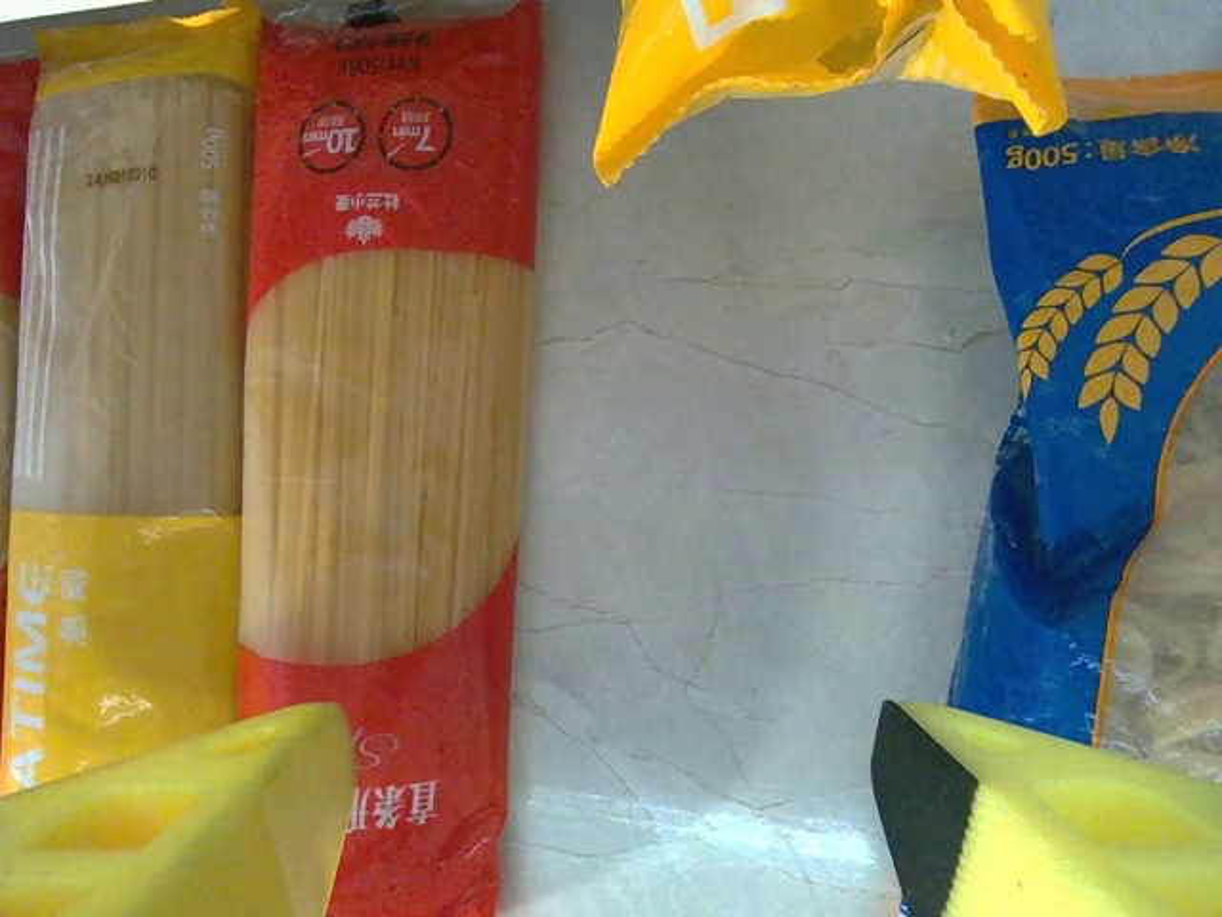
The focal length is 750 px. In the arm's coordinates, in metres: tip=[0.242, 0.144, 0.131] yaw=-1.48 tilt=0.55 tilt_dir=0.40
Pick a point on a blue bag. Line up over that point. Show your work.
Blue bag: pixel (1108, 421)
Where the gripper would land: (692, 611)
Error right in the image: about 0.090 m
Error up in the image: about 0.046 m
Image right, in the arm's axes = (cos(yaw), sin(yaw)) = (cos(-1.48), sin(-1.48)) = (0.091, -0.996)
Image up, in the arm's axes = (-sin(yaw), cos(yaw)) = (0.996, 0.091)
Move = error right * image right + error up * image up = 0.090 * (0.091, -0.996) + 0.046 * (0.996, 0.091) = (0.054, -0.085) m
Target = tip + move = (0.242, 0.144) + (0.054, -0.085) = (0.296, 0.059) m
Length of the move = sqrt(0.054^2 + (-0.085)^2) = 0.101 m
Lined up before the move (within 0.02 m)? 0.101 >= 0.02, so no
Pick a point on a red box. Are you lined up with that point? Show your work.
Red box: pixel (382, 478)
Where the gripper would land: (692, 611)
Error right in the image: about -0.080 m
Error up in the image: about 0.038 m
Image right, in the arm's axes = (cos(yaw), sin(yaw)) = (cos(-1.48), sin(-1.48)) = (0.091, -0.996)
Image up, in the arm's axes = (-sin(yaw), cos(yaw)) = (0.996, 0.091)
Move = error right * image right + error up * image up = -0.080 * (0.091, -0.996) + 0.038 * (0.996, 0.091) = (0.031, 0.083) m
Target = tip + move = (0.242, 0.144) + (0.031, 0.083) = (0.273, 0.227) m
Length of the move = sqrt(0.031^2 + 0.083^2) = 0.089 m
Lined up (within 0.02 m)? 0.089 >= 0.02, so no
